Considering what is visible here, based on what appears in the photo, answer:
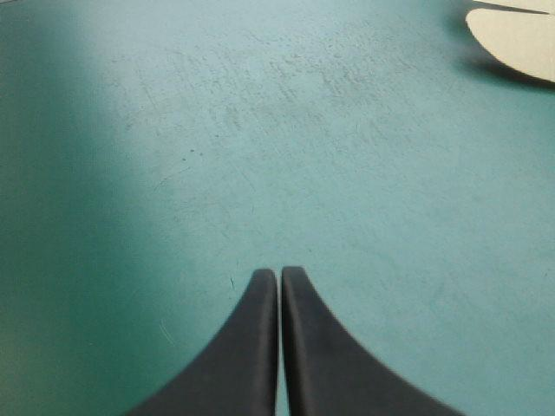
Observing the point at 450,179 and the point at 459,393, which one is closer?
the point at 459,393

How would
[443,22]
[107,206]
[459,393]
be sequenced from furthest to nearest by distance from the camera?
1. [443,22]
2. [107,206]
3. [459,393]

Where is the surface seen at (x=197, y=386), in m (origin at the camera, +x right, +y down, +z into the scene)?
(-0.012, 0.031, 0.066)

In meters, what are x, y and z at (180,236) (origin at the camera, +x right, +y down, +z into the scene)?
(-0.074, 0.039, 0.341)

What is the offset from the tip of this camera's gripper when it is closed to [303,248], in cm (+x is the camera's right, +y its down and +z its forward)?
(2.1, 1.6, 21.2)

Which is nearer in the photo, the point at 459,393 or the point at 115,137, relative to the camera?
the point at 459,393

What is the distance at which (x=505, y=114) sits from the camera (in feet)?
1.435

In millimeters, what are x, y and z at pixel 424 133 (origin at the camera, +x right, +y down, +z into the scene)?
(147, -53, 422)

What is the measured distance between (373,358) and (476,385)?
0.781 feet

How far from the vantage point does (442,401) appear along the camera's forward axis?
0.848ft

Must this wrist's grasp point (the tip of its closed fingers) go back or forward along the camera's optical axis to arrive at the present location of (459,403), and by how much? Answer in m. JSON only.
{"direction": "forward", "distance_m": 0.138}

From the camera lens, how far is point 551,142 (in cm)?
41.1

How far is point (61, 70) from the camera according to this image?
1.646 feet

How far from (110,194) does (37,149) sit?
0.332 feet

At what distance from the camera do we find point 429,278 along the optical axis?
313mm

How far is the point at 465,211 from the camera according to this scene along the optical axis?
1.162 feet

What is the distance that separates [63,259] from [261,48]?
0.338m

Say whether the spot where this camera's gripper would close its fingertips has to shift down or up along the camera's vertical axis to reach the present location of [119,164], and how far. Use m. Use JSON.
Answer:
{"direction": "up", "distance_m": 0.052}

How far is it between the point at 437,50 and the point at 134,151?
370 millimetres

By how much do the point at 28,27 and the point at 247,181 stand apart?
1.349 feet

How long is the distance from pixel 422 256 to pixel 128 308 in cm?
21.7

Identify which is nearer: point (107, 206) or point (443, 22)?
point (107, 206)

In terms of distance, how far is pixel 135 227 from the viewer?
0.347 m

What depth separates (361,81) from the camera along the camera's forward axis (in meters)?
0.480

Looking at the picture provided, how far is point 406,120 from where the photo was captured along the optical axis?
434mm

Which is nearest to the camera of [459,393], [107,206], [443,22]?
[459,393]

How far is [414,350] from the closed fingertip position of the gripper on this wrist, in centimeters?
19.6
